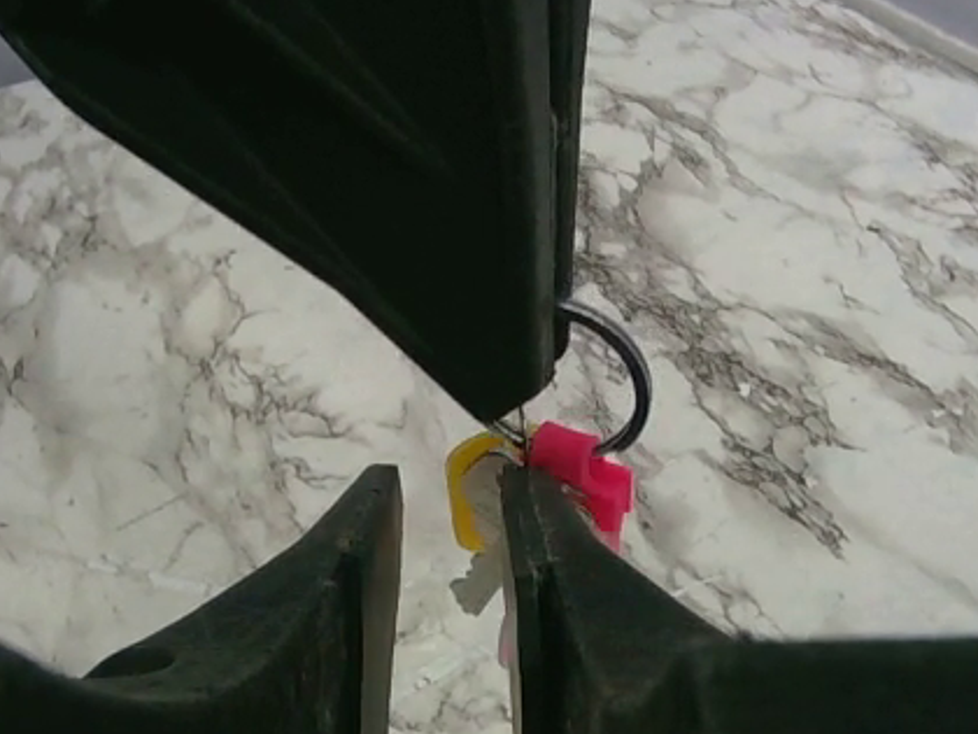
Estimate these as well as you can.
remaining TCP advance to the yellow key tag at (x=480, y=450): 0.3 in.
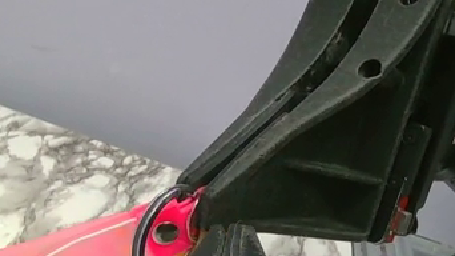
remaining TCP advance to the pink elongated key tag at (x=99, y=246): 0.3 in.
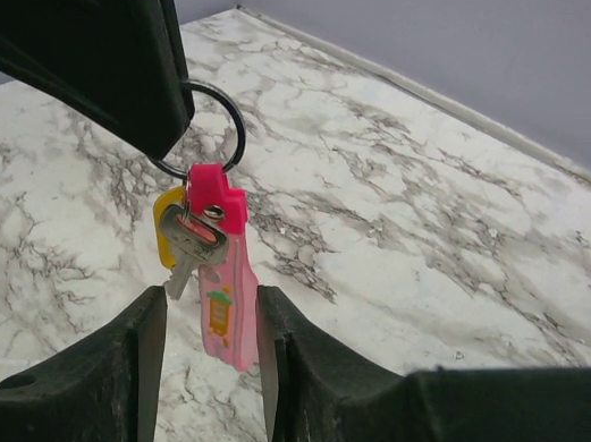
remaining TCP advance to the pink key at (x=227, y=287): 0.3 in.
